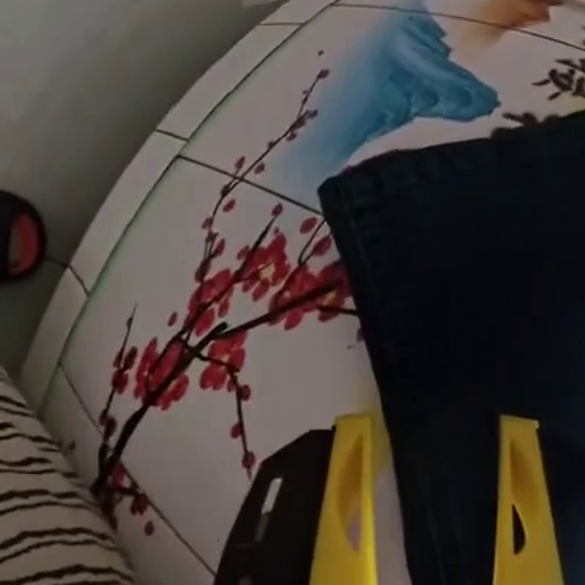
A string stretched from pixel (408, 204) to pixel (181, 445) would measure 22.4 cm.
The estimated depth of pixel (191, 229) from the camera is 36.8 cm.
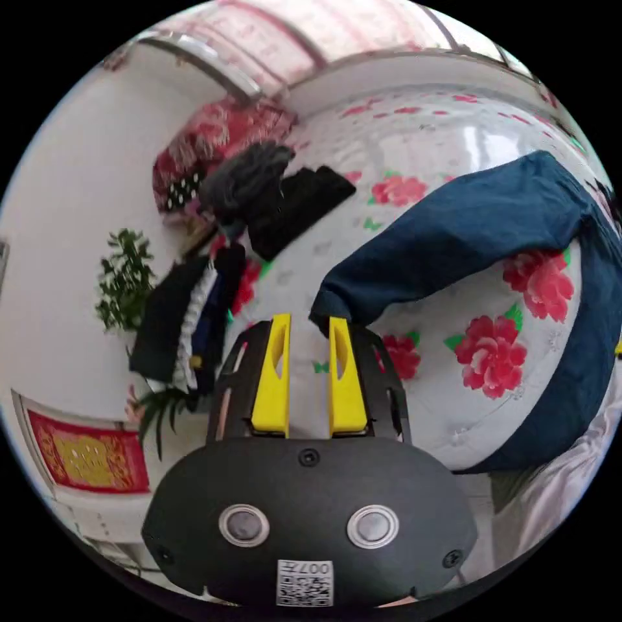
A string stretched from pixel (170, 241) to pixel (394, 177) would measure 142.6 cm.
The estimated depth of pixel (459, 319) from the camera is 25.3 cm.
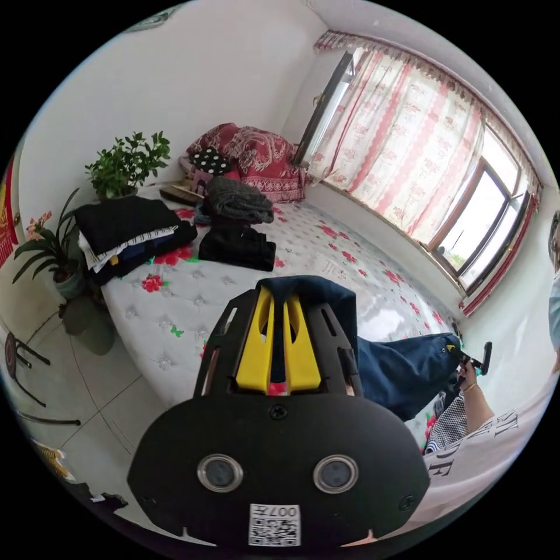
A string stretched from pixel (158, 322) to pixel (314, 424) would measure 55.3 cm.
The estimated depth of pixel (408, 273) from the camera is 170.0 cm.
